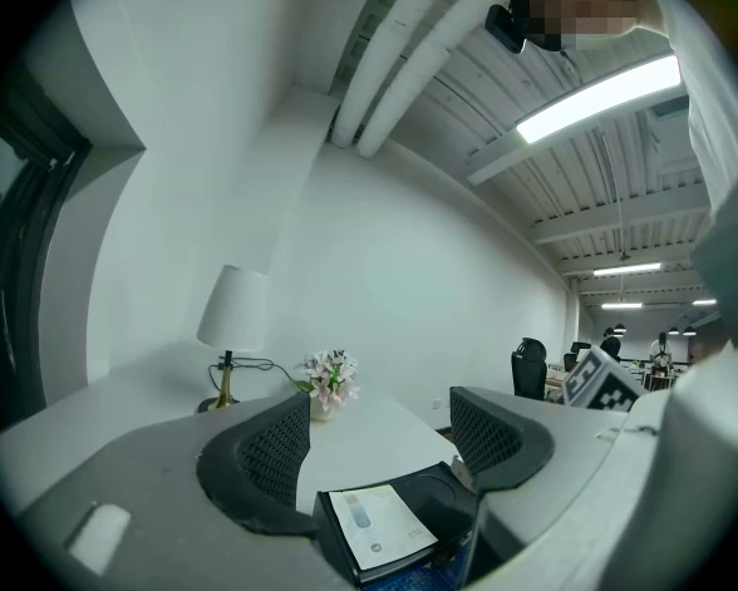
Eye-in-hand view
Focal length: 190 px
Of the spot at [291, 149] and the spot at [537, 285], the more remote from the camera is the spot at [537, 285].
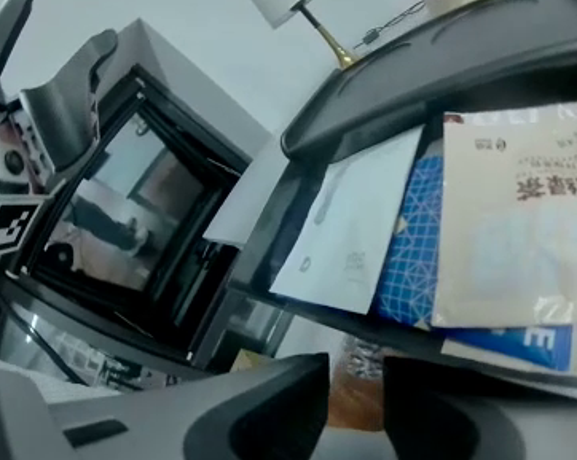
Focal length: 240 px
Of the spot at [550, 64] and the spot at [219, 350], the more remote from the camera is the spot at [219, 350].
